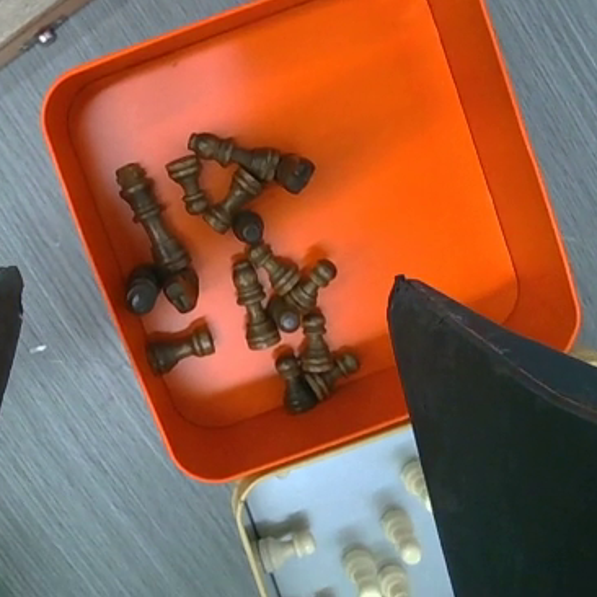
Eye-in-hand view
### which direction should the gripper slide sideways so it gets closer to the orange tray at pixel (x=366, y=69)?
right

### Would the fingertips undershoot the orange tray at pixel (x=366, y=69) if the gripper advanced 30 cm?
no

